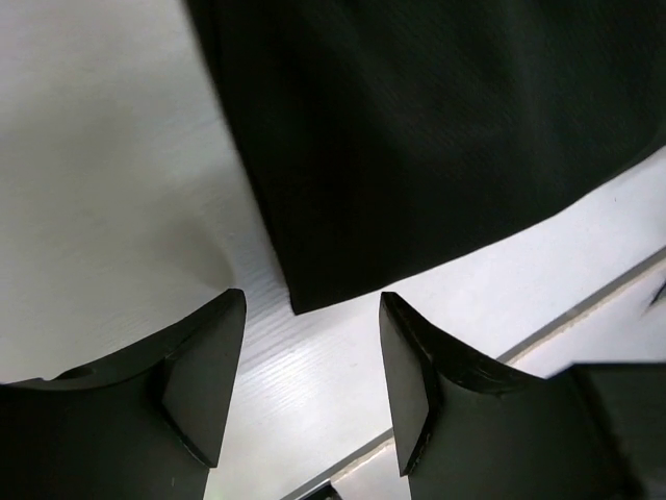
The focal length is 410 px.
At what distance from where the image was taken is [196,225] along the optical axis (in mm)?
125

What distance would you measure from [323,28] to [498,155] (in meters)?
0.08

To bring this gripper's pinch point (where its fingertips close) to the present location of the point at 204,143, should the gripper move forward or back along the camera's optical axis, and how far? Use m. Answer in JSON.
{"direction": "back", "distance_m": 0.039}

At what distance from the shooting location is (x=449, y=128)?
0.435 ft

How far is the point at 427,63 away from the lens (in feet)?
0.38

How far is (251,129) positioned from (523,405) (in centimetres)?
9.6

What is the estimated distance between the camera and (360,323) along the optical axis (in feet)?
0.68

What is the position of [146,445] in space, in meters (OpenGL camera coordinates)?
(-0.031, -0.033, -0.071)

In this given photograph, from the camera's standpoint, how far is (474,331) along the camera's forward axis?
0.28 m

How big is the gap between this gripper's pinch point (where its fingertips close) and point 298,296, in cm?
1.5

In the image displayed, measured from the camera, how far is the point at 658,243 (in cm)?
35.8

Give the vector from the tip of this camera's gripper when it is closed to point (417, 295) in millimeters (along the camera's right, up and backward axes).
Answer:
(54, -5, -65)

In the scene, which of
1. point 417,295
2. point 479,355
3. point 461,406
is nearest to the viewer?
point 461,406

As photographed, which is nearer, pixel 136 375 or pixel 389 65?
pixel 136 375

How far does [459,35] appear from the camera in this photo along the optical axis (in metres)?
0.12

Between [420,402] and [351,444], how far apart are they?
258 millimetres

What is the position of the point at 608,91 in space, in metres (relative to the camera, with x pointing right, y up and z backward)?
(0.108, 0.062, -0.154)

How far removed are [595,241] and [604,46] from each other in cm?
18.3

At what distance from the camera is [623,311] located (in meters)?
0.44

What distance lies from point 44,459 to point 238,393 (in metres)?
0.15

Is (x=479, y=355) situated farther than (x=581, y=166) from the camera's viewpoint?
No

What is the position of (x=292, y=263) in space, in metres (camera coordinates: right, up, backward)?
(-0.012, -0.003, -0.152)

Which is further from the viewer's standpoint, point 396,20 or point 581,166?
point 581,166

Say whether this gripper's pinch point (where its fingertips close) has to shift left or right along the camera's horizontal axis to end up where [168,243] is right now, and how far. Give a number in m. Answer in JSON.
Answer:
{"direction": "left", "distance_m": 0.043}

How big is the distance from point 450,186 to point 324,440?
20.8cm

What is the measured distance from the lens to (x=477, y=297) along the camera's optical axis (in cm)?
25.0

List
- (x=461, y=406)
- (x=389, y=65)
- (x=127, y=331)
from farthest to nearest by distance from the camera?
(x=127, y=331)
(x=389, y=65)
(x=461, y=406)
